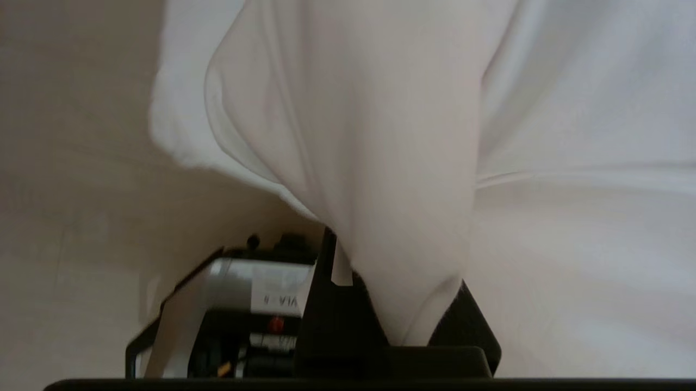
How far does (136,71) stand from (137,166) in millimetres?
226

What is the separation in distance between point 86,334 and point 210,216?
1.574 feet

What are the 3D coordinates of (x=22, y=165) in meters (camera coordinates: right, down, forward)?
(-0.809, -0.078, 0.857)

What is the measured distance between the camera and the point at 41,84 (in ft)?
2.744

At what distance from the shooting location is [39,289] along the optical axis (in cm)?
90.8

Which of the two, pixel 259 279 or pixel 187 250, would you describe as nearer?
pixel 259 279

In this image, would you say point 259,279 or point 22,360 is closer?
point 259,279

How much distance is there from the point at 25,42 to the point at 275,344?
0.911 m

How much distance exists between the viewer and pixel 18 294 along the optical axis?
91.0 centimetres

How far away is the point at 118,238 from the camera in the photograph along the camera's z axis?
2.907 ft

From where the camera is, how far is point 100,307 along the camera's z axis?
0.916 metres

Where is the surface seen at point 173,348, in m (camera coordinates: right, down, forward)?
(-0.318, 0.271, 0.625)

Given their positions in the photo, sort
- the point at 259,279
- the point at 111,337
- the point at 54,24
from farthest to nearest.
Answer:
the point at 111,337, the point at 54,24, the point at 259,279

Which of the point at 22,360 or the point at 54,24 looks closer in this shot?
the point at 54,24

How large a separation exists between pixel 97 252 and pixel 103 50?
0.497m

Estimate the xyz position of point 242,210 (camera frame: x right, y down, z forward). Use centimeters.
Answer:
(-27.1, 3.5, 88.0)

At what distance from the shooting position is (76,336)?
3.057 feet

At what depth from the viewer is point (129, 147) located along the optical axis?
858 mm

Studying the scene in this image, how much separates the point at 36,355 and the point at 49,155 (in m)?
0.546

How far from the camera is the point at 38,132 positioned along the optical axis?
2.787 feet

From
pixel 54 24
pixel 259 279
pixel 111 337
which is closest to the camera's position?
pixel 259 279

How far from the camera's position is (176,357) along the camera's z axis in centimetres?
62.5

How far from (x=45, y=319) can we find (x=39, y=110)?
543 mm
